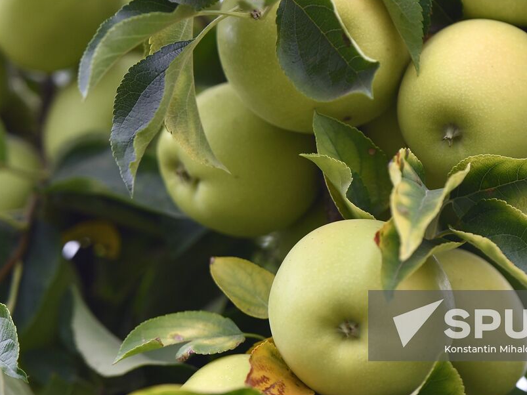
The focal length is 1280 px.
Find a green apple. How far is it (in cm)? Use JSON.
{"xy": [262, 53], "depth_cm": 47.8}
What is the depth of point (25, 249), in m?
0.62
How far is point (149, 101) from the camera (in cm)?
45.6
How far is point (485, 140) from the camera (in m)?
0.48
